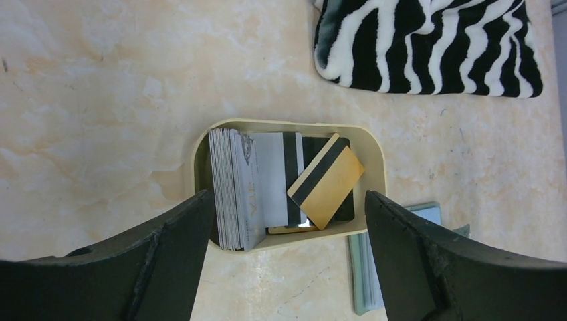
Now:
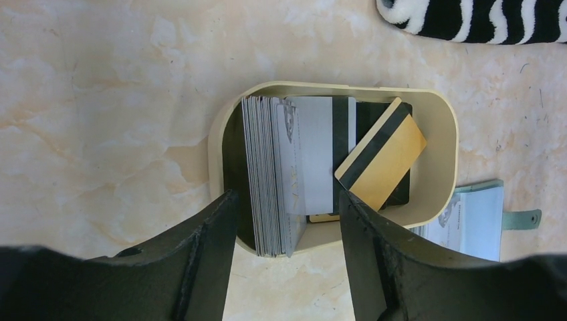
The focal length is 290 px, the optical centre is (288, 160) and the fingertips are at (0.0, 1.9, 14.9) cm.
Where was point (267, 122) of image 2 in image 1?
[227, 147]
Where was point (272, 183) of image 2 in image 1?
[232, 192]
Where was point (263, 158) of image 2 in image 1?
[225, 174]
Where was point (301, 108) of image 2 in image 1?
[258, 141]
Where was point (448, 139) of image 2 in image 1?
[379, 165]
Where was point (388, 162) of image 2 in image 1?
[332, 184]
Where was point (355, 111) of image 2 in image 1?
[301, 144]
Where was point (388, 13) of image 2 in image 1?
[324, 72]
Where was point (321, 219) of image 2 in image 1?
[278, 231]
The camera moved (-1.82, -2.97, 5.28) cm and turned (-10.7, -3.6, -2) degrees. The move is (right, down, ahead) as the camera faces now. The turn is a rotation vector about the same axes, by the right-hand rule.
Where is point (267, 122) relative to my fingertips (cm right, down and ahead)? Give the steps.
Match in image 1: (227, 147)
Lens distortion: small
Corrected for the turn = (227, 147) rotated by (10.7, 3.6, 2) degrees = (246, 90)
Disparity in y = 90 - 122 = -32 px
Pixels from centre = 90 - 160 = -70 px
Depth = (focal length * move down - pixels from centre * move ahead) / disparity = (290 * (-2.97) - (-70) * 5.28) / (-32) = (-861.3 - (-369.6)) / (-32) = -491.7 / (-32) = 15.4 cm
Right of the camera = (x - centre x) * depth / focal length = (267 - 288) * 15.4 / 290 = -1.1 cm
Down from the camera = (y - centre y) * depth / focal length = (122 - 160) * 15.4 / 290 = -2.0 cm
Offset = (right, down, depth) - fingertips = (-1.1, -2.0, 15.4) - (0.0, 1.9, 14.9) = (-1.1, -3.9, 0.5) cm
If I closed now, would that point be between the fingertips? no
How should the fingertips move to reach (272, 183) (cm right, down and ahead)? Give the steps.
Match in image 1: (232, 192)
Lens distortion: small
Corrected for the turn = (232, 192) rotated by (10.7, 3.6, 2) degrees = (251, 136)
Disparity in y = 136 - 183 = -47 px
Pixels from centre = 136 - 160 = -24 px
Depth = (focal length * move down - pixels from centre * move ahead) / disparity = (290 * (-2.97) - (-24) * 5.28) / (-47) = (-861.3 - (-126.72)) / (-47) = -734.58 / (-47) = 15.6 cm
Right of the camera = (x - centre x) * depth / focal length = (272 - 288) * 15.6 / 290 = -0.9 cm
Down from the camera = (y - centre y) * depth / focal length = (183 - 160) * 15.6 / 290 = 1.2 cm
Offset = (right, down, depth) - fingertips = (-0.9, 1.2, 15.6) - (0.0, 1.9, 14.9) = (-0.9, -0.7, 0.7) cm
If I closed now, would that point be between the fingertips? maybe
